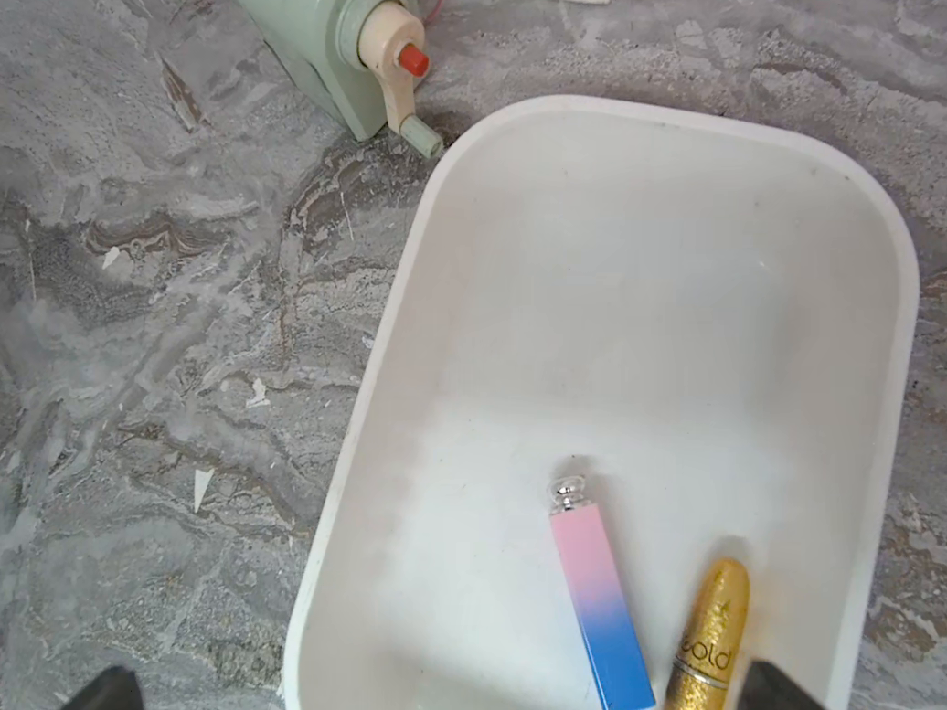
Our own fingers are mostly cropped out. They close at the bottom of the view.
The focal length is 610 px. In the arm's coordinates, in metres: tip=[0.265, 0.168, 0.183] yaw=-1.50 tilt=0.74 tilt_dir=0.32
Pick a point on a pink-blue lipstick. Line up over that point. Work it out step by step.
Pink-blue lipstick: pixel (605, 609)
Where the gripper would land: (541, 590)
Gap right in the image ≈ 0.025 m
Gap up in the image ≈ -0.005 m
Image right, in the arm's axes = (cos(yaw), sin(yaw)) = (cos(-1.50), sin(-1.50)) = (0.071, -0.997)
Image up, in the arm's axes = (-sin(yaw), cos(yaw)) = (0.997, 0.071)
Move = gap right * image right + gap up * image up = 0.025 * (0.071, -0.997) + (-0.005) * (0.997, 0.071) = (-0.003, -0.025) m
Goal = tip + move = (0.265, 0.168) + (-0.003, -0.025) = (0.262, 0.143) m
Distance to move = sqrt((-0.003)^2 + (-0.025)^2) = 0.025 m
Lined up before moving (within 0.02 m)? 0.025 >= 0.02, so no
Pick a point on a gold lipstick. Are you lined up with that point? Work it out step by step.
Gold lipstick: pixel (705, 663)
Where the gripper would land: (541, 590)
Gap right in the image ≈ 0.061 m
Gap up in the image ≈ -0.021 m
Image right, in the arm's axes = (cos(yaw), sin(yaw)) = (cos(-1.50), sin(-1.50)) = (0.071, -0.997)
Image up, in the arm's axes = (-sin(yaw), cos(yaw)) = (0.997, 0.071)
Move = gap right * image right + gap up * image up = 0.061 * (0.071, -0.997) + (-0.021) * (0.997, 0.071) = (-0.017, -0.062) m
Goal = tip + move = (0.265, 0.168) + (-0.017, -0.062) = (0.248, 0.106) m
Distance to move = sqrt((-0.017)^2 + (-0.062)^2) = 0.064 m
Lined up (within 0.02 m)? 0.064 >= 0.02, so no
